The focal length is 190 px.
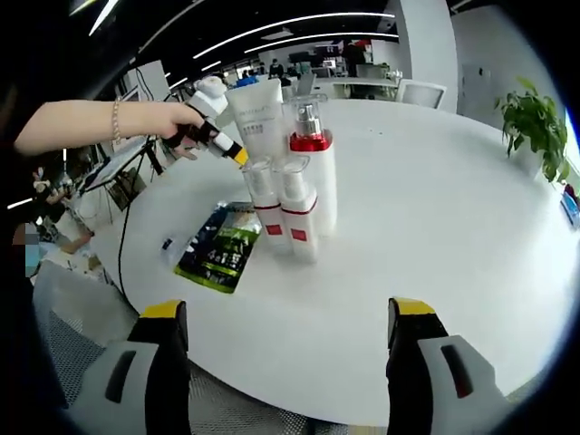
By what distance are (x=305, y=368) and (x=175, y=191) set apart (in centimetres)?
48.4

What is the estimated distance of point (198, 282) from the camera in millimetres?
225

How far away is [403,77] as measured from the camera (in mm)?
1883

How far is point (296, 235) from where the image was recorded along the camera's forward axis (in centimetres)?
18.6

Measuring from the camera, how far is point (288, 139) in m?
0.18

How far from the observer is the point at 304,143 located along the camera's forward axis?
0.16 m

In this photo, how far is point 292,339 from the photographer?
15.9cm

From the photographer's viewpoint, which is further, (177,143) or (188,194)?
(188,194)

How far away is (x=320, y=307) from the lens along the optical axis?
0.584 ft

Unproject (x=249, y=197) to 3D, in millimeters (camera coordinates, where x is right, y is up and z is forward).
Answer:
(-68, 38, 344)

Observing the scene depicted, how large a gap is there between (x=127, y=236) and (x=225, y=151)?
0.33m

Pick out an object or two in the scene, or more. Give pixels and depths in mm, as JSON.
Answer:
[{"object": "round white tabletop", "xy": [435, 236], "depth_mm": 201}]

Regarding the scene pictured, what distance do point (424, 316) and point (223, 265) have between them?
227mm

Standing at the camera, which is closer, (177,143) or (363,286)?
(363,286)

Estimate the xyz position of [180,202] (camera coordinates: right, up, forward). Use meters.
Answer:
(-0.243, 0.036, 0.391)

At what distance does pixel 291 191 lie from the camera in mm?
153

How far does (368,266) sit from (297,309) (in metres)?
0.09

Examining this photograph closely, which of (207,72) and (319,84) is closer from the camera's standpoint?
(319,84)
